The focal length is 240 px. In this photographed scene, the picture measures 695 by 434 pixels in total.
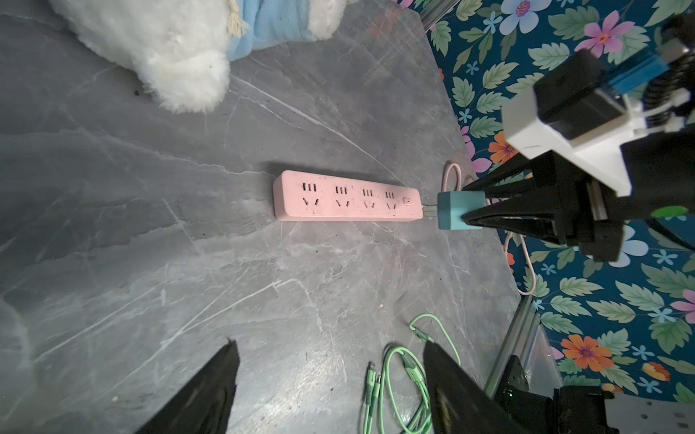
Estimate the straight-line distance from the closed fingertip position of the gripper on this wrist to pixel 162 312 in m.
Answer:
0.153

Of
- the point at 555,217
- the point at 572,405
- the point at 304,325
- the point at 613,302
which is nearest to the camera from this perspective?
the point at 555,217

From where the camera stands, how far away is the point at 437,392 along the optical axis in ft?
0.275

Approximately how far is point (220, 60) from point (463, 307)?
0.483 metres

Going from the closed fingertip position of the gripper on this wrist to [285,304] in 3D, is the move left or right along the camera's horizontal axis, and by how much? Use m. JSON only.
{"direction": "left", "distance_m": 0.050}

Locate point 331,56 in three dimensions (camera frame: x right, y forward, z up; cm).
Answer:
(-0.6, 36.0, 22.6)

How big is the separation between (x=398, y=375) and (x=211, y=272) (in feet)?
0.838

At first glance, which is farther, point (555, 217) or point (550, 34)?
point (550, 34)

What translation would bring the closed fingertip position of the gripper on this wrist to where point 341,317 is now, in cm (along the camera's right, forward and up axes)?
(0.6, 17.8, -5.4)

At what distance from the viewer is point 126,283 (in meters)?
0.170

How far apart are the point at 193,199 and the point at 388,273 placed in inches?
9.77

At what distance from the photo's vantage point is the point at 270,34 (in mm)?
210

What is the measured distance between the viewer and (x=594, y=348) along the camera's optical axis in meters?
0.586

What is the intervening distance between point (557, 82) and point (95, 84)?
30.6cm

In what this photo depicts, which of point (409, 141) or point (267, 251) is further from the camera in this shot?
point (409, 141)

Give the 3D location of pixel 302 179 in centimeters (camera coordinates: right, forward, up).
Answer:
(-3.4, 24.5, 3.7)

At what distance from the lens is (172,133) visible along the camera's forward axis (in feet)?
0.682

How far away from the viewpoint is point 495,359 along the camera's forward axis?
1.538 feet

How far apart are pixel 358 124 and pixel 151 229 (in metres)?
0.287

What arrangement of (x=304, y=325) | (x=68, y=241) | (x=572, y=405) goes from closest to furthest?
(x=68, y=241) → (x=304, y=325) → (x=572, y=405)

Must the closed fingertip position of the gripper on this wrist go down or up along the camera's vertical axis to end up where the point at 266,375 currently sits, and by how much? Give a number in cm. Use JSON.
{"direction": "down", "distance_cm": 7.8}

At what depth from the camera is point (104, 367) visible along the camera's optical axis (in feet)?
0.509

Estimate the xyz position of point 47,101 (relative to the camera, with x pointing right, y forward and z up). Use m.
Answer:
(-0.197, 0.165, 0.075)

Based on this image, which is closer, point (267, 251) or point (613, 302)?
point (267, 251)

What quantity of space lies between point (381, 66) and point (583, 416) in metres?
0.576

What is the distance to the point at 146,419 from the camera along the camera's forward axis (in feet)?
0.530

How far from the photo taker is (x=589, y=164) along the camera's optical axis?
146mm
